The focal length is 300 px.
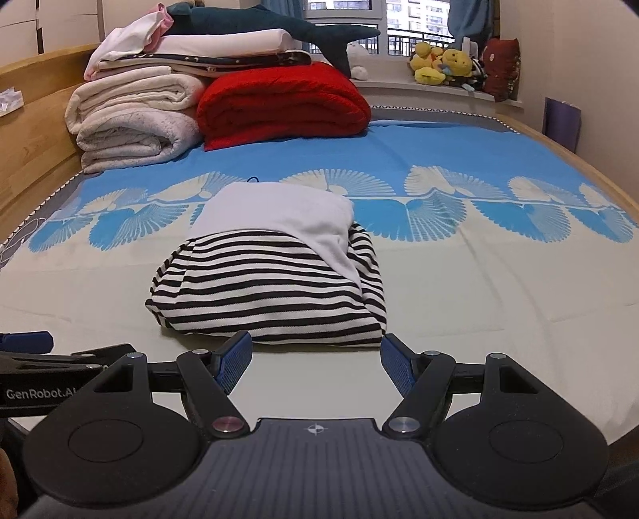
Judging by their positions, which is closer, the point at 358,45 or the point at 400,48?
the point at 358,45

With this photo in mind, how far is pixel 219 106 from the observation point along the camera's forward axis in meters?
0.81

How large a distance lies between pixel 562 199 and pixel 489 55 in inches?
45.19

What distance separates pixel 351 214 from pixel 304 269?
111 mm

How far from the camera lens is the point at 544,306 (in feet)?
1.07

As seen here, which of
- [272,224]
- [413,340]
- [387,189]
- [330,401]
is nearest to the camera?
[330,401]

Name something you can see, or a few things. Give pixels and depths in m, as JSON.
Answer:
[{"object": "plush shark", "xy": [266, 18], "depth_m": 0.795}, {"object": "folded red blanket", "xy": [279, 104], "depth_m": 0.820}, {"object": "bed sheet", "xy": [499, 319], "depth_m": 0.322}]

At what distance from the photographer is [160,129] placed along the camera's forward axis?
0.80 meters

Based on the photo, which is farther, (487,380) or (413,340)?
(413,340)

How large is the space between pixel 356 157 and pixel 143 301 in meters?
0.63

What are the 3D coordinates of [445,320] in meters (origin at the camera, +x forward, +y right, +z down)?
(0.329, 0.152, 0.062)

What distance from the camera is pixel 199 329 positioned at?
296 mm

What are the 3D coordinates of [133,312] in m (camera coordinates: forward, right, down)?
(0.363, -0.261, 0.062)

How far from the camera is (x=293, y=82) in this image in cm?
77.2

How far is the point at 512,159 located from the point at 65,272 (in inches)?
48.93

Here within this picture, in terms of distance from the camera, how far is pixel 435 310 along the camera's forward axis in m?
0.34

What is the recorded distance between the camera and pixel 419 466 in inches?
1.72

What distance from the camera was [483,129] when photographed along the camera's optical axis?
3.381 feet
